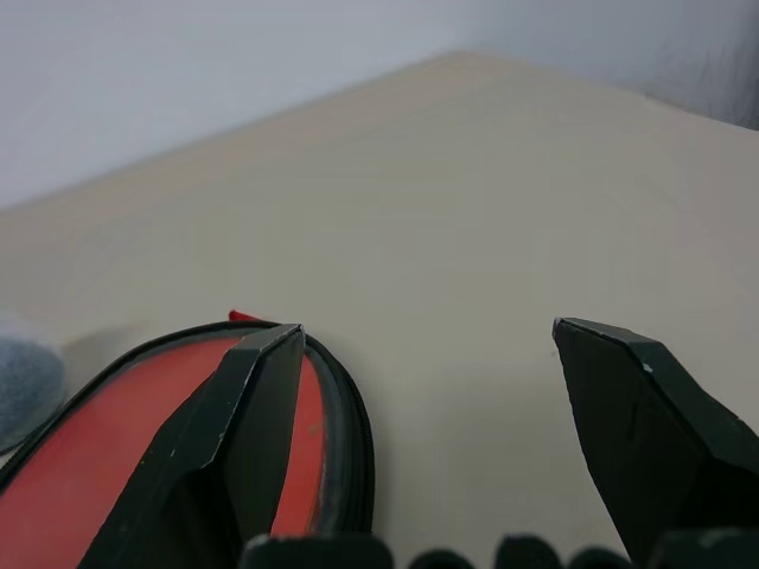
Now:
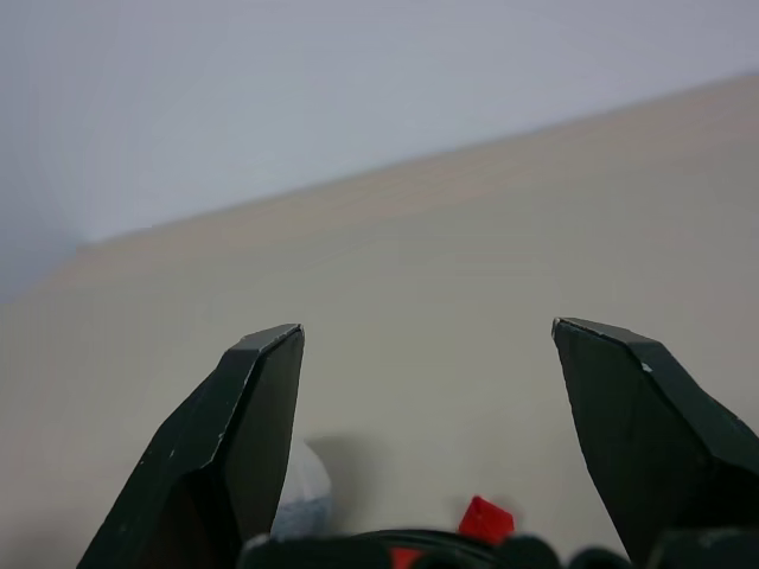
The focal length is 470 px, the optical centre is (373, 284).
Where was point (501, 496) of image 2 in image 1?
hidden
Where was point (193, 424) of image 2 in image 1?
on the gripper
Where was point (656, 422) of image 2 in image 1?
on the gripper
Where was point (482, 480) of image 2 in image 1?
hidden
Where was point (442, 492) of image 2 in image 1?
hidden
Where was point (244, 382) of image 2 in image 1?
on the gripper
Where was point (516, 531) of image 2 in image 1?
hidden
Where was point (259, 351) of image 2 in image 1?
on the gripper
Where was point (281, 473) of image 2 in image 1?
on the gripper
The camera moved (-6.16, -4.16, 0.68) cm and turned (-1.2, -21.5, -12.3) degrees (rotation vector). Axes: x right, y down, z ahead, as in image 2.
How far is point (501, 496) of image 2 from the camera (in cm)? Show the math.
Match in image 1: hidden, so can't triangulate
Depth by eye ≈ 20.5 cm
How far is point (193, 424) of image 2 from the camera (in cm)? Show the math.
Match in image 1: it moves with the camera, so can't triangulate
Depth by eye ≈ 6.4 cm
